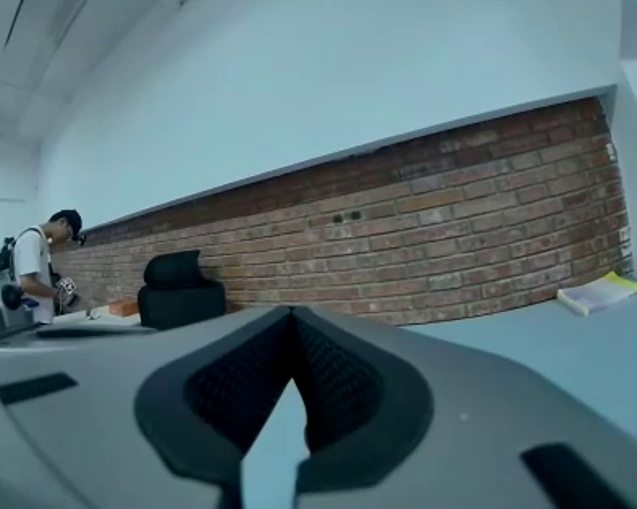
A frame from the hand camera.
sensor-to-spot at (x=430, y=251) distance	84 centimetres
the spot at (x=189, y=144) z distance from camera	99 centimetres
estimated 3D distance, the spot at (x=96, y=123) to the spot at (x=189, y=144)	145 centimetres
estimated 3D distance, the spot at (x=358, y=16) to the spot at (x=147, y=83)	136 centimetres
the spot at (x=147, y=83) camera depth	107 centimetres
